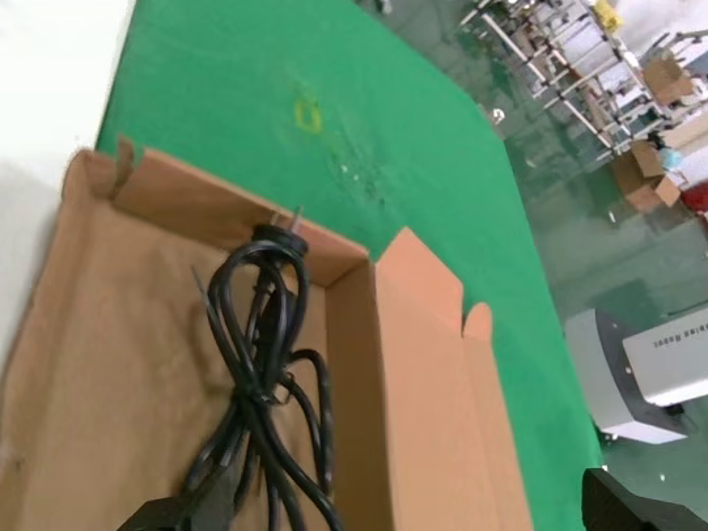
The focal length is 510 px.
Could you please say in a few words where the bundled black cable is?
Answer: Inside the open box
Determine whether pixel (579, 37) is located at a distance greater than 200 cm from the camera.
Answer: Yes.
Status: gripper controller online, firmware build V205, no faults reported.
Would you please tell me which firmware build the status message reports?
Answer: Build V205
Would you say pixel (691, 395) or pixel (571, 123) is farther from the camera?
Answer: Pixel (571, 123).
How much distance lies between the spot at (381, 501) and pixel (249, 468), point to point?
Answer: 8 cm.
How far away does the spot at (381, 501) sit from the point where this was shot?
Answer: 31 cm.
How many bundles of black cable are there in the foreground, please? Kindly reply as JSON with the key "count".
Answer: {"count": 1}
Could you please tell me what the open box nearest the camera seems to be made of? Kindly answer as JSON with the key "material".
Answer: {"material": "cardboard"}
